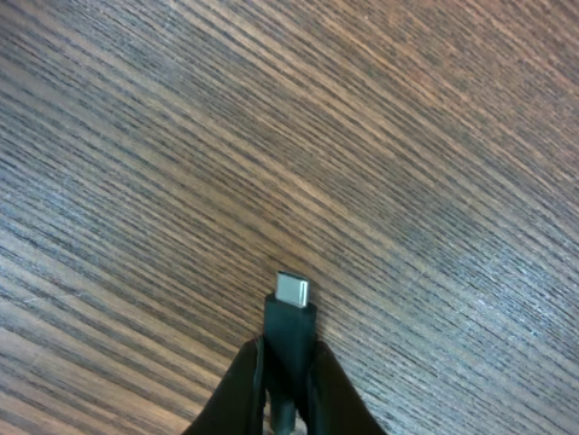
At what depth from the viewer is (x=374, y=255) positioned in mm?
91

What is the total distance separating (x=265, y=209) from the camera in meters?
0.088

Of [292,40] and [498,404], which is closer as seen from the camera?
[292,40]

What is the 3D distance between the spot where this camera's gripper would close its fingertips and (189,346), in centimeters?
2.4

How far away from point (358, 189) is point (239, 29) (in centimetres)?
4.1

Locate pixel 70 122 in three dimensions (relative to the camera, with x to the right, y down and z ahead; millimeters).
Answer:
(-47, -20, 82)

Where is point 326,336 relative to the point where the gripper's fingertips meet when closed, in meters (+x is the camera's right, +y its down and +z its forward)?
(0.010, -0.005, 0.001)

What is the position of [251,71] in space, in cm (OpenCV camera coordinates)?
(-0.8, -3.0, 8.1)

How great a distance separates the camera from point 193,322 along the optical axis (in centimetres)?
9.4

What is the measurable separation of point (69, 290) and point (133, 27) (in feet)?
0.200

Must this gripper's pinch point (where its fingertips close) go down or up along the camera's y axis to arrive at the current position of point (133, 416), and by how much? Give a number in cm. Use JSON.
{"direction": "down", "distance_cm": 1.7}

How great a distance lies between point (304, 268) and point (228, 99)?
4.1 centimetres

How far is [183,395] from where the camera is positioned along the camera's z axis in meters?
0.100

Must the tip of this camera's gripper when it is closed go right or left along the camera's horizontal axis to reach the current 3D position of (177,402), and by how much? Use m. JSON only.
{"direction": "left", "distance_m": 0.028}

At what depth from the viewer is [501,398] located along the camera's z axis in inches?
3.98

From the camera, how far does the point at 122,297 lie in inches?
3.65

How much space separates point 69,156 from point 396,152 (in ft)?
0.233

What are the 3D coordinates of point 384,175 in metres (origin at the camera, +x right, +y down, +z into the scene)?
(0.021, -0.009, 0.086)

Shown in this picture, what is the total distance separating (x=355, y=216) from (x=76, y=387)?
82 mm

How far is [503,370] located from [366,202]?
57 mm

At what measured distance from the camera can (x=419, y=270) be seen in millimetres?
92

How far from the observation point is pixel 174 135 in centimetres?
8.3

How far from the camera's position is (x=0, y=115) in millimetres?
82

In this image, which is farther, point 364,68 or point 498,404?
point 498,404
